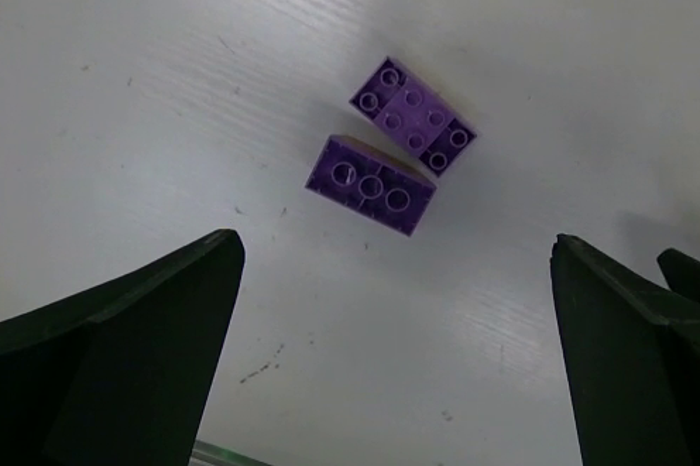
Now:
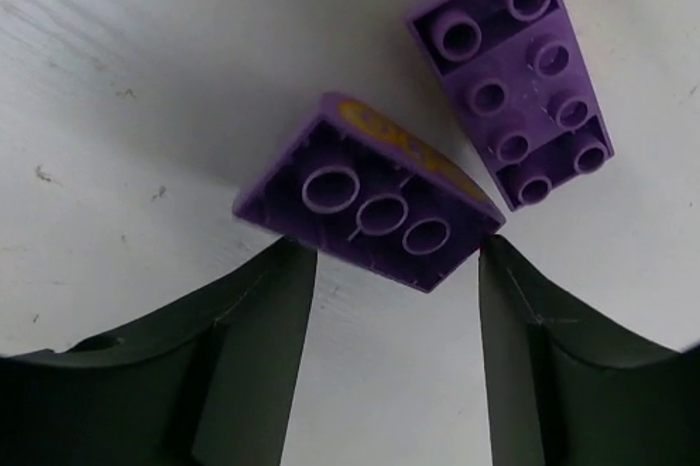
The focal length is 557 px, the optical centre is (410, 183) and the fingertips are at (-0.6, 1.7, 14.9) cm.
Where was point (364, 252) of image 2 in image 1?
[369, 210]
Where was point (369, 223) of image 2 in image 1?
[366, 192]
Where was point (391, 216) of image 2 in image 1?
[372, 187]
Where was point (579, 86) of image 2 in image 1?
[434, 106]
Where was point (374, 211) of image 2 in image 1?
[366, 185]
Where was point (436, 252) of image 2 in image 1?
[406, 209]
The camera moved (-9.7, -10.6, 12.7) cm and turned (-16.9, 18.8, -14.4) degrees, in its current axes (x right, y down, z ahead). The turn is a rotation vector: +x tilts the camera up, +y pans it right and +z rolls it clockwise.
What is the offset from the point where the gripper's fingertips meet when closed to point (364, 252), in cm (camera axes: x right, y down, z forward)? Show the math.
In image 1: (369, 210)
Lens distortion: small
With the camera's turn undone = (369, 210) rotated by (16.9, -18.8, 14.4) degrees = (185, 0)
Shift in y = 0 − 252 = -252 px
Pixels from centre = 0 − 183 = -183 px
Depth = (focal length × move down − pixels from centre × move ahead) / shift = (557 × (-10.6) − (-183) × 12.7) / (-252) = (-5904.2 − (-2324.1)) / (-252) = -3580.1 / (-252) = 14.2 cm
Right of the camera = (x − centre x) × depth / focal length = (364 − 410) × 14.2 / 557 = -1.2 cm
Down from the camera = (y − centre y) × depth / focal length = (252 − 183) × 14.2 / 557 = 1.8 cm
From the fingertips = (right, down, depth) − fingertips = (-1.2, 1.8, 14.2) − (-0.6, 1.7, 14.9) = (-0.6, 0.1, -0.7) cm
Between the fingers? yes
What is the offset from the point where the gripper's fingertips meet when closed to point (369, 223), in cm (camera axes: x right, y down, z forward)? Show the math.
In image 1: (366, 192)
Lens distortion: small
With the camera's turn undone = (366, 192) rotated by (16.9, -18.8, 14.4) degrees = (186, -21)
Shift in y = -21 − 223 = -244 px
Pixels from centre = -21 − 183 = -204 px
Depth = (focal length × move down − pixels from centre × move ahead) / shift = (557 × (-10.6) − (-204) × 12.7) / (-244) = (-5904.2 − (-2590.8)) / (-244) = -3313.4 / (-244) = 13.6 cm
Right of the camera = (x − centre x) × depth / focal length = (369 − 410) × 13.6 / 557 = -1.0 cm
Down from the camera = (y − centre y) × depth / focal length = (223 − 183) × 13.6 / 557 = 1.0 cm
From the fingertips = (right, down, depth) − fingertips = (-1.0, 1.0, 13.6) − (-0.6, 1.7, 14.9) = (-0.4, -0.7, -1.3) cm
Between the fingers? maybe
